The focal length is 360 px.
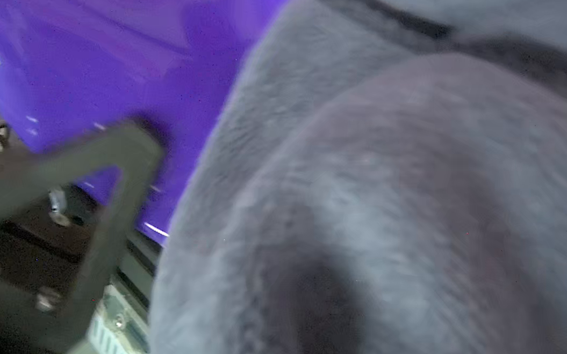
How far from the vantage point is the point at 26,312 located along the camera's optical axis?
12.8cm

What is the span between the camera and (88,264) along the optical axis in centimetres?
13.3

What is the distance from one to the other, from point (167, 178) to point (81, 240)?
0.038 metres

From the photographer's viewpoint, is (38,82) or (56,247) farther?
(56,247)

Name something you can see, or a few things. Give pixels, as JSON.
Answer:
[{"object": "folds", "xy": [457, 234]}]

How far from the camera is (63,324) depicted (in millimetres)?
135

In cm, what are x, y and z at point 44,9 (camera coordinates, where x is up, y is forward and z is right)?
(4.8, 11.5, -7.1)

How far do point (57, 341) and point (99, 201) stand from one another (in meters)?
0.049

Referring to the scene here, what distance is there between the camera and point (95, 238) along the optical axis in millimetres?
132

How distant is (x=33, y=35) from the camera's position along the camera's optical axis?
0.374 ft

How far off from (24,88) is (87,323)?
78mm

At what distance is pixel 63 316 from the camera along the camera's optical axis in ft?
0.441

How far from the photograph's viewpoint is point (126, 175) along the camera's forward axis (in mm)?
126

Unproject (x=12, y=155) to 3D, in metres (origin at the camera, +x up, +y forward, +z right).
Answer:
(0.007, 0.124, -0.085)

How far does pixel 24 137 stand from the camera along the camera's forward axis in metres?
0.122
